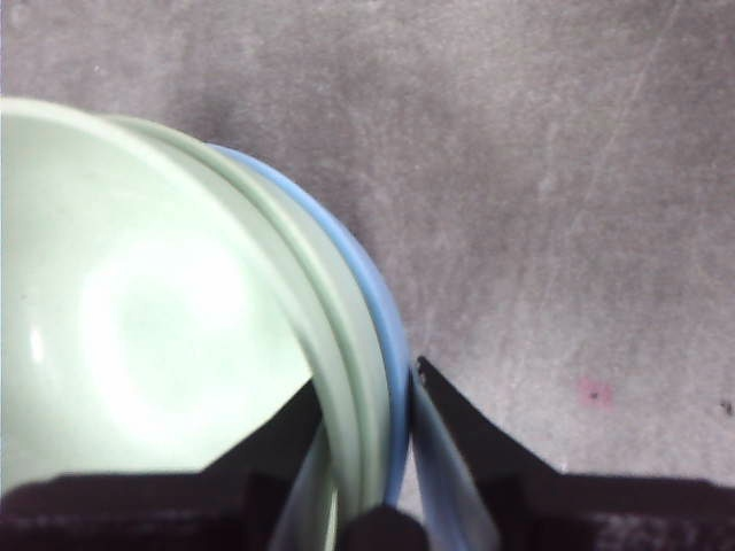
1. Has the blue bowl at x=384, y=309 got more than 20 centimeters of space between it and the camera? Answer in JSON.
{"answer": false}
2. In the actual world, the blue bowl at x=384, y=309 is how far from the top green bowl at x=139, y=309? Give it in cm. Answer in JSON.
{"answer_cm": 8.3}
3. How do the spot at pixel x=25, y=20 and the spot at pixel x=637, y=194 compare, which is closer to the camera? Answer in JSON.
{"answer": "spot at pixel x=637, y=194"}
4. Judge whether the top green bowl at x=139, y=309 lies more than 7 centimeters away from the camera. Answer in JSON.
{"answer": true}
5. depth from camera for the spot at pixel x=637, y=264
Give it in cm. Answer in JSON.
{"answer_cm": 16.5}
